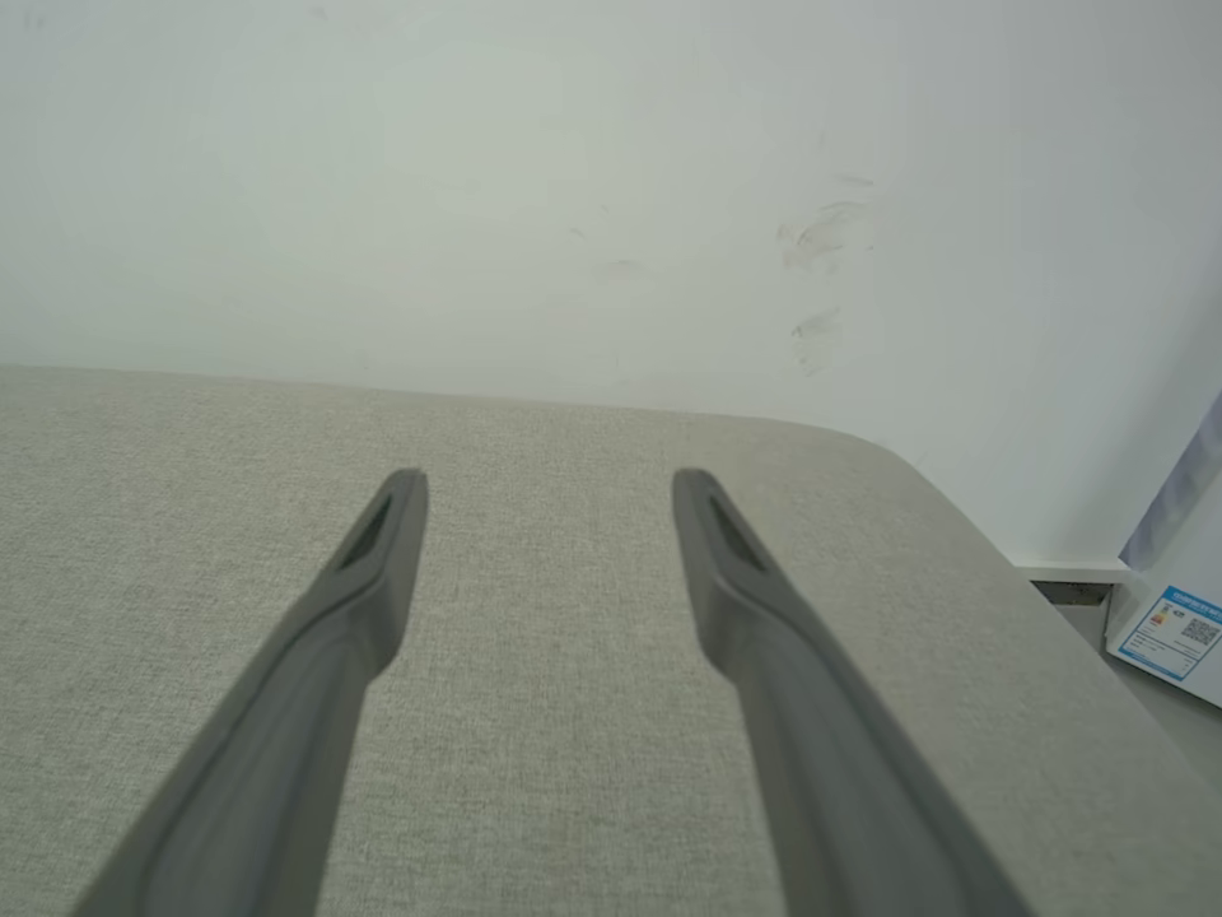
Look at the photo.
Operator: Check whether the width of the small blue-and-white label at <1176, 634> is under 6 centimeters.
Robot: No
